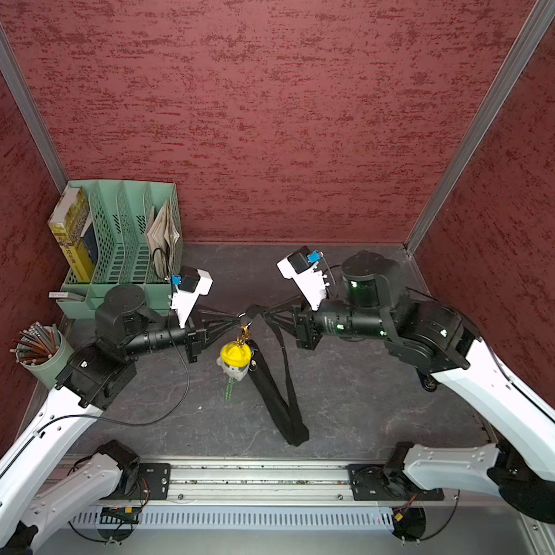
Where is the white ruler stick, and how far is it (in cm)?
(55, 294), 86.7 cm
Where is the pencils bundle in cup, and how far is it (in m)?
(36, 343), 0.827 m
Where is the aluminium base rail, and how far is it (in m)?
(111, 482), 0.617 m
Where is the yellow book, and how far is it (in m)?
(68, 219), 0.934 m
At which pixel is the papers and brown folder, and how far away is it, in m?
(162, 235), 0.941 m
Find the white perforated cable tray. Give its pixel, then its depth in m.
(376, 516), 0.725 m
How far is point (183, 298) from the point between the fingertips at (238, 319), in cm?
11.9
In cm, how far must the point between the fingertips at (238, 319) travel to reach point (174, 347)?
12.1
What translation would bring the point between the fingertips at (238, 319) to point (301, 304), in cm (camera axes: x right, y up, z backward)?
9.5, 3.4, 7.5
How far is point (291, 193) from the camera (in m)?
1.099
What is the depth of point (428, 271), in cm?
117.6
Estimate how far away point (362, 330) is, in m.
0.484
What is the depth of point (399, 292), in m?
0.418
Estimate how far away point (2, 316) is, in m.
0.806
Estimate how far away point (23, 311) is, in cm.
88.2
